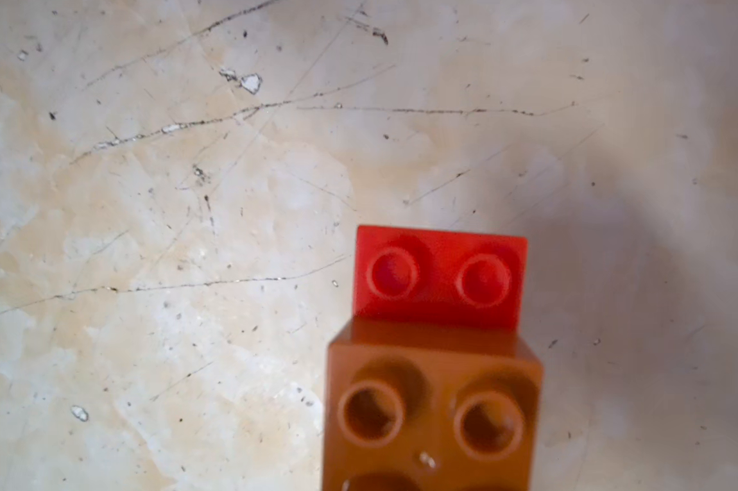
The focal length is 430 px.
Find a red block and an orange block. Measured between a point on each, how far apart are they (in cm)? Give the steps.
Red block: pixel (430, 276), depth ≈ 8.0 cm
Orange block: pixel (430, 391), depth ≈ 6.9 cm
Offset in the image plane ≈ 1.8 cm
Depth offset = 8.0 - 6.9 = 1.1 cm
Distance = sqrt(offset in the image plane^2 + depth offset^2) = sqrt(1.8^2 + 1.1^2) = 2.1 cm
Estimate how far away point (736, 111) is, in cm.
14.2
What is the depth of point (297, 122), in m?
0.157
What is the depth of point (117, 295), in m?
0.173
